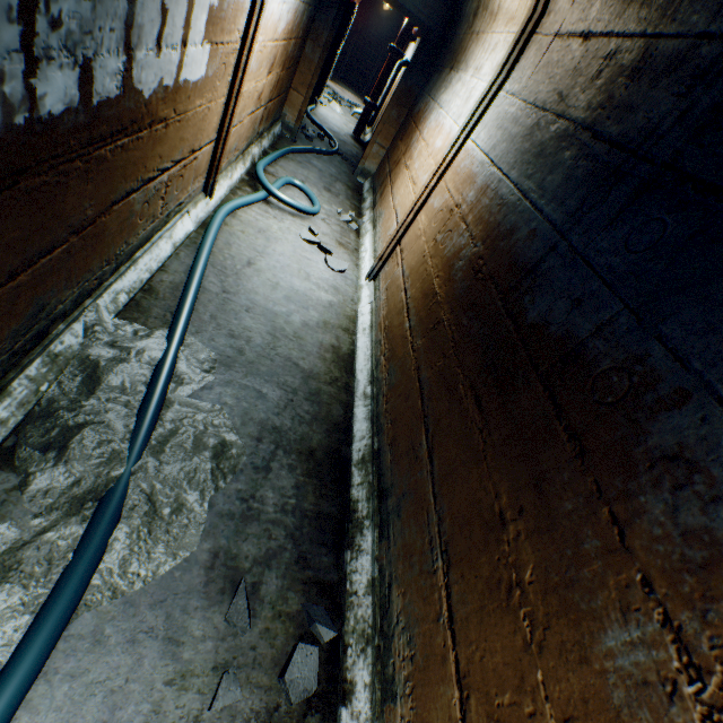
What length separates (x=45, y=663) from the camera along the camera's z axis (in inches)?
42.5

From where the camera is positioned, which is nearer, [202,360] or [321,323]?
[202,360]

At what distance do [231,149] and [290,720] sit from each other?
4.05 meters

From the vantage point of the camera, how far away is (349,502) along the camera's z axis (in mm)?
1990

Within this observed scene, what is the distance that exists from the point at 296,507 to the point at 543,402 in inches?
50.8

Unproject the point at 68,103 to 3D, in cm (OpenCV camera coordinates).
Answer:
(-91, -80, 113)

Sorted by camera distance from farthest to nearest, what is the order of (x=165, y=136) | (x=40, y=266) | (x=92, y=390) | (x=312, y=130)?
(x=312, y=130) > (x=165, y=136) > (x=92, y=390) > (x=40, y=266)

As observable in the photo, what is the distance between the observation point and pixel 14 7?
83cm

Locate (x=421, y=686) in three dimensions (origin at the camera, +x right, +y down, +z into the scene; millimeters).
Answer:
(201, 1079, 1201)

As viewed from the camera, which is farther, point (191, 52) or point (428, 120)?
point (428, 120)

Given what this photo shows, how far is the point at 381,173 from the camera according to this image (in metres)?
5.64

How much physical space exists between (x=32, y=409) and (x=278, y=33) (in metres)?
3.74

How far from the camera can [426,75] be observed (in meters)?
5.33

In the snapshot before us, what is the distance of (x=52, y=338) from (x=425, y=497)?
1793mm

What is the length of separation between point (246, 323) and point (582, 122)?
2172 millimetres

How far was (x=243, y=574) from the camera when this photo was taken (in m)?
1.54

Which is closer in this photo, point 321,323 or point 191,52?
point 191,52

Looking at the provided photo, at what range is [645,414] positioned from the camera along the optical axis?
0.91 metres

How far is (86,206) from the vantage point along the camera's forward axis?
1.46 m

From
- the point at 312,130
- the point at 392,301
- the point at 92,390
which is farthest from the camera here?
the point at 312,130

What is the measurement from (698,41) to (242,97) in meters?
3.05

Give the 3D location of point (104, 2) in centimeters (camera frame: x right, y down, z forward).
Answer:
(-78, -109, 110)

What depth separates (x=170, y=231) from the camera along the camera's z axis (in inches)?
102
